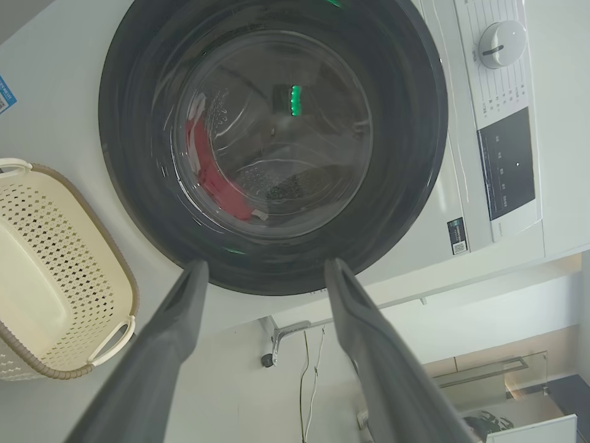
Input: From where this photo was taken, how far away is the point at x=305, y=112? Roughly is fine. Answer in a sentence.
Output: It's about 0.46 m away.
Input: Give me the range from the camera to the point at x=298, y=235. Roughly is fine. Tell me briefly.
Output: About 0.50 m from the camera.
Input: how far is it the point at x=143, y=215 to the point at x=8, y=184
Roughly is fine. Tell me briefly.
Output: Approximately 0.18 m.
Input: Need depth of the point at x=8, y=184 from the camera. Roughly is fine. Answer in a sentence.
Output: The depth is 0.37 m.
Input: So how far away from us is the point at x=217, y=221 in this picture? Roughly is fine. Answer in a sentence.
Output: Its depth is about 0.50 m.
Input: What is the Euclidean distance between the point at x=358, y=167 and the point at x=112, y=101? Roughly is fine. Tell me briefly.
Output: Looks like 0.35 m.
